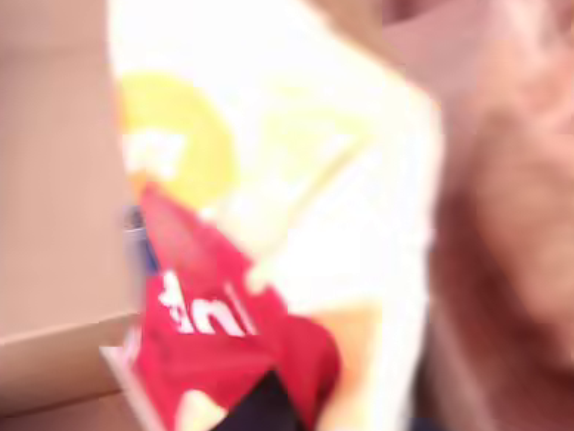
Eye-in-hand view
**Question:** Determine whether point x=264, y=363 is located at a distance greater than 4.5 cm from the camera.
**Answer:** Yes

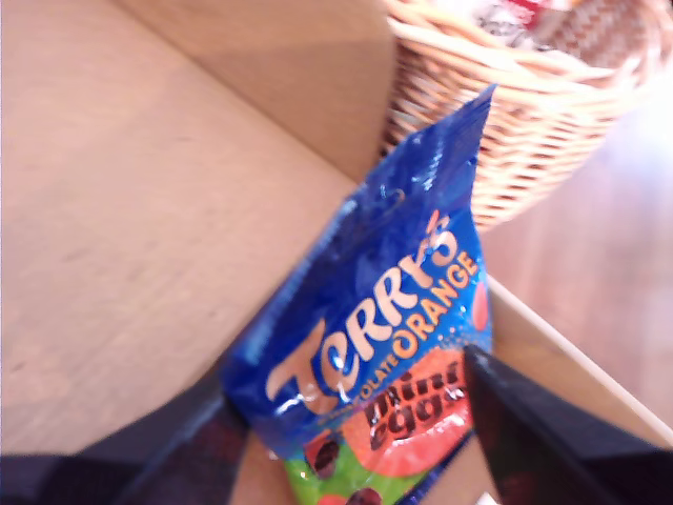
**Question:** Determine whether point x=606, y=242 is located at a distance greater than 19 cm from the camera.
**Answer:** Yes

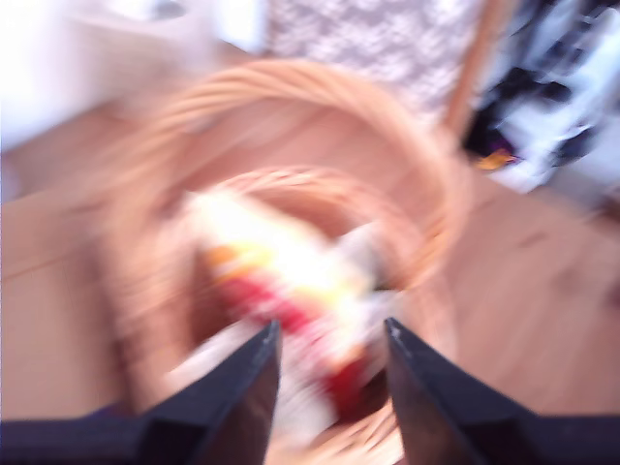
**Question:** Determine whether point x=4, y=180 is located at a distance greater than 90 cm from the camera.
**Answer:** No

